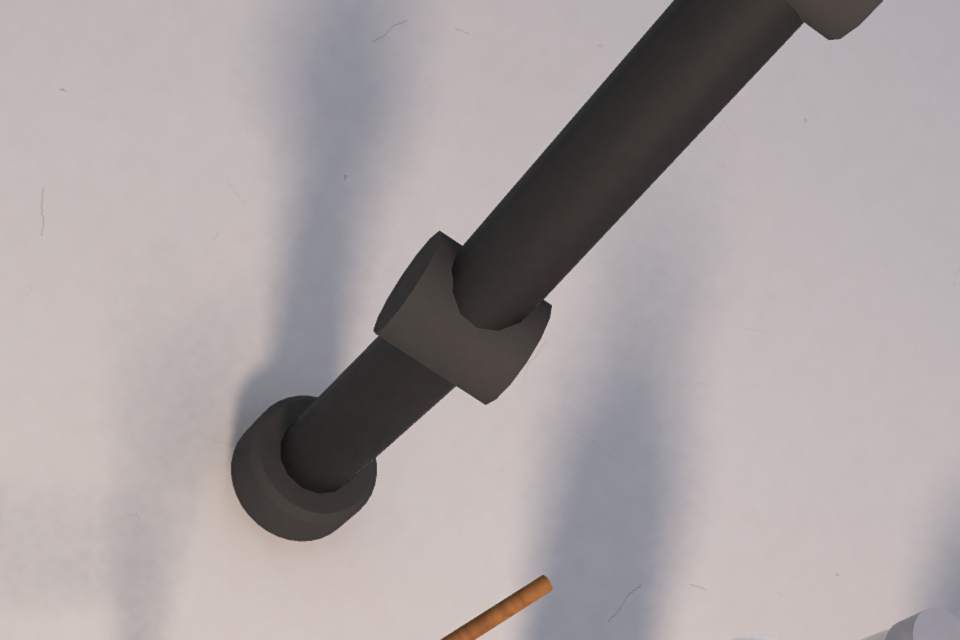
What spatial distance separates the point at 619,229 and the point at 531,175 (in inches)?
16.29

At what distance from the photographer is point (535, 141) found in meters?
1.11

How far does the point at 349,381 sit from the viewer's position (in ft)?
2.69

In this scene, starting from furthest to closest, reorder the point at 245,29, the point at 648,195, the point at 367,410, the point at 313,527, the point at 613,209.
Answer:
1. the point at 648,195
2. the point at 245,29
3. the point at 313,527
4. the point at 367,410
5. the point at 613,209

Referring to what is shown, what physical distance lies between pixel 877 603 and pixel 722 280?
0.23 m

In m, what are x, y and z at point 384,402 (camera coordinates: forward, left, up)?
(0.801, 0.044, -0.038)

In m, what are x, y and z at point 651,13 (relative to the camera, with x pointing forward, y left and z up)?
(1.216, -0.119, 0.213)

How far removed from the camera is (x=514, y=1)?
3.798 feet

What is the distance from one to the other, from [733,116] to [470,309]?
52.3cm

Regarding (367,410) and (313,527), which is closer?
(367,410)

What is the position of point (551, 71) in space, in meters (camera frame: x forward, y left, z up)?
(1.145, -0.047, 0.162)

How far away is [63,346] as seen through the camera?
0.89 metres

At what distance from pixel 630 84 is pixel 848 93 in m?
0.66

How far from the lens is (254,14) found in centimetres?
104.9

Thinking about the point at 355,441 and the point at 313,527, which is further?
the point at 313,527

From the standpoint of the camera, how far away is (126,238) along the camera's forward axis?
939 millimetres

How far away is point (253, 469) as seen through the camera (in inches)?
34.59

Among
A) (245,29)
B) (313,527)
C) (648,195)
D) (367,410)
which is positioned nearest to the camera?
(367,410)

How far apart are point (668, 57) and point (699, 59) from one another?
0.01 metres

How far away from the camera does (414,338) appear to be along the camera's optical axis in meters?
0.75

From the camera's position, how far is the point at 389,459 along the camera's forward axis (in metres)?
0.96

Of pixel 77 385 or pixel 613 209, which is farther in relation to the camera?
pixel 77 385

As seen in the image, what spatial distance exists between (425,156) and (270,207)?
116 millimetres
